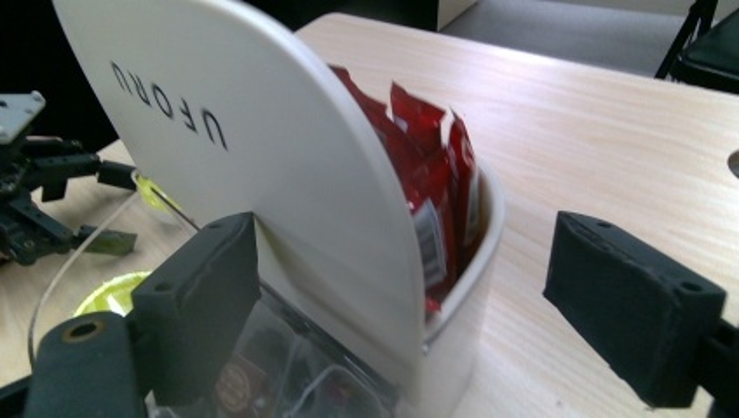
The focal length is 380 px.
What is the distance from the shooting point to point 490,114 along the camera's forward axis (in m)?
0.364

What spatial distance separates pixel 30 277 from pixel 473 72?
470 mm

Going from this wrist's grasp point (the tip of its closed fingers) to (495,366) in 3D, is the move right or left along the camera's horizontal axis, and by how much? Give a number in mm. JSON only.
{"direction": "right", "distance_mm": 64}

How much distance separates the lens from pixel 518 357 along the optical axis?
21.7 cm

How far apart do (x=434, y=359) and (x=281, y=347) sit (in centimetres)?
5.7

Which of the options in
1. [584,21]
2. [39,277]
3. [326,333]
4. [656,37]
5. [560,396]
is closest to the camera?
[326,333]

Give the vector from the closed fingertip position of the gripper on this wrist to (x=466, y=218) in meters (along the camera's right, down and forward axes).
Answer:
(0.023, -0.003, 0.011)

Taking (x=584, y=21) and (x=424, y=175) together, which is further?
(x=584, y=21)

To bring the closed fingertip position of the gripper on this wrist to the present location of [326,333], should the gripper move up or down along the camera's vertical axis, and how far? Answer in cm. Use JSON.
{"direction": "down", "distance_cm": 3.4}

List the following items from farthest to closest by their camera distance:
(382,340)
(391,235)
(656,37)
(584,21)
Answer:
(584,21), (656,37), (382,340), (391,235)

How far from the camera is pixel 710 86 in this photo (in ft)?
2.410

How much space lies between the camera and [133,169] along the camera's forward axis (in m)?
0.364

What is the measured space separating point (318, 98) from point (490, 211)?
0.075 metres

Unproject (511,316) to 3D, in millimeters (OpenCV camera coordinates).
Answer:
(88, 67, 234)

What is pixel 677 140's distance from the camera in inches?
11.97

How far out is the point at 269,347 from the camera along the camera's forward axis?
0.134m

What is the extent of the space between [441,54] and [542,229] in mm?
271

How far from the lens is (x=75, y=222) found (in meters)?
0.366

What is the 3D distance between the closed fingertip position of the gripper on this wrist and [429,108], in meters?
0.041

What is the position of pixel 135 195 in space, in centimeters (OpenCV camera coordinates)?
(-23.2, -1.3, 37.4)

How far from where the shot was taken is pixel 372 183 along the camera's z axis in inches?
2.75

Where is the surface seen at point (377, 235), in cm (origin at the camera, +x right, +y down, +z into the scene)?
(0.2, 0.6, 7.7)

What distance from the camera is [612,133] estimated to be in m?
0.321

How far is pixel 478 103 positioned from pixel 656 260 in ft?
1.093

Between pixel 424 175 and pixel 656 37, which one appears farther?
pixel 656 37

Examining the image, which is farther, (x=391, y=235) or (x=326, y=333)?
(x=326, y=333)

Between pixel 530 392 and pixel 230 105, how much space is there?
0.683ft
